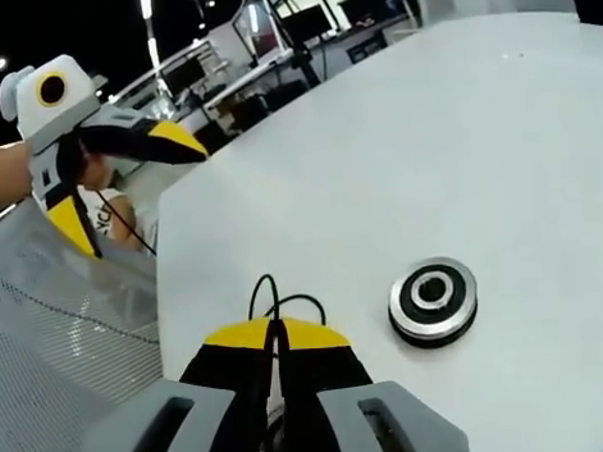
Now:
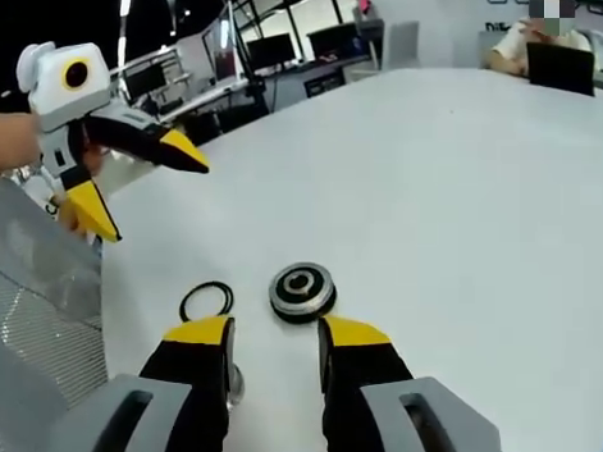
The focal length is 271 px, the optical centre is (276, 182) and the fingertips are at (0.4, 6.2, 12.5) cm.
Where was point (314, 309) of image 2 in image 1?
[453, 327]
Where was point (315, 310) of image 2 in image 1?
[454, 328]
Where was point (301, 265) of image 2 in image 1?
[431, 263]
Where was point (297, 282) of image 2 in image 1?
[430, 290]
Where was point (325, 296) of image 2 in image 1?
[469, 311]
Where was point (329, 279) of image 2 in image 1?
[471, 282]
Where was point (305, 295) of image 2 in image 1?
[442, 310]
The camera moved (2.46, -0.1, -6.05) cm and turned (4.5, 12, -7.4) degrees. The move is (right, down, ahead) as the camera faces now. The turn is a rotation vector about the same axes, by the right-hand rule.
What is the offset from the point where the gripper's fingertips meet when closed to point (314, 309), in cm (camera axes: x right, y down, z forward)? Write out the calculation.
Match in image 1: (453, 327)
Lens distortion: too large to triangulate
Depth ≈ 14.9 cm
Right of the camera ≈ 2.2 cm
Down from the camera ≈ 7.6 cm
Offset = (right, down, depth) − fingertips = (2.2, 7.6, 14.9) − (0.4, 6.2, 12.5) = (1.8, 1.4, 2.4) cm
Would the fingertips close on that exact spot? no
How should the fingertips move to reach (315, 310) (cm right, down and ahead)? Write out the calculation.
Match in image 1: (454, 328)
Lens distortion: too large to triangulate
Depth ≈ 14.9 cm
Right of the camera ≈ 2.3 cm
Down from the camera ≈ 7.7 cm
Offset = (right, down, depth) − fingertips = (2.3, 7.7, 14.9) − (0.4, 6.2, 12.5) = (1.9, 1.5, 2.4) cm
Would the fingertips close on that exact spot? no
